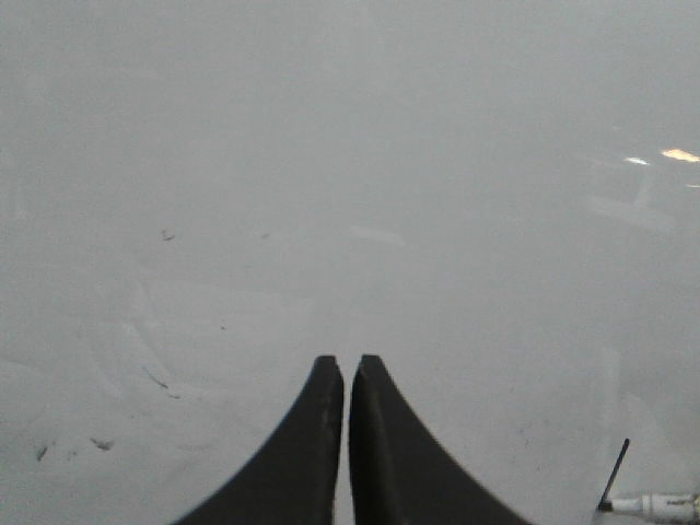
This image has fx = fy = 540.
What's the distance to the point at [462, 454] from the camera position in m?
0.234
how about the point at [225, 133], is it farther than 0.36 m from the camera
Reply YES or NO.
NO
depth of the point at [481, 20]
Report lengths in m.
0.201
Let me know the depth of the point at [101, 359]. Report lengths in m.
0.173
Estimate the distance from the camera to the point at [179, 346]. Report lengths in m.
0.181
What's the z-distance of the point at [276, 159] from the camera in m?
0.181
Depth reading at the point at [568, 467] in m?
0.257
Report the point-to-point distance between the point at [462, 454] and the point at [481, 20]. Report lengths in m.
0.177
